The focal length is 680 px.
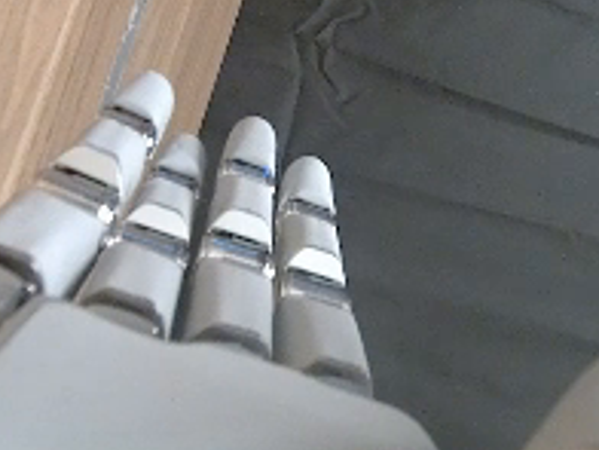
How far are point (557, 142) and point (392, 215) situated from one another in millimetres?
172

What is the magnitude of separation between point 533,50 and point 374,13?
15.7 cm

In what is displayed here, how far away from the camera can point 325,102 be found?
2.073ft

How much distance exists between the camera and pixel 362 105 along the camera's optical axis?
0.63 m

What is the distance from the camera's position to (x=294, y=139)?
63.0 cm

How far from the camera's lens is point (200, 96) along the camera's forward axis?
1.916 ft

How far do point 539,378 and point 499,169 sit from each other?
0.595ft

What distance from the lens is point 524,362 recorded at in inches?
24.72

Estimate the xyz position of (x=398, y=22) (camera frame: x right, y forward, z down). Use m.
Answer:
(0.096, 0.638, -0.179)

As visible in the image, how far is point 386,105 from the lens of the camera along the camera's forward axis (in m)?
0.63

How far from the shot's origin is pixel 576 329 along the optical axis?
2.069 feet

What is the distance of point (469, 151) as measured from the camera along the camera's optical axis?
2.079 ft

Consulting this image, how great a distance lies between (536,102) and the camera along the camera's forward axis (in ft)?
2.09

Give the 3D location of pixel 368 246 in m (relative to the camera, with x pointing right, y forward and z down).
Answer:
(0.065, 0.627, 0.017)

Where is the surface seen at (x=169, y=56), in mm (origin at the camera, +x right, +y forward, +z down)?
(-85, 449, -104)
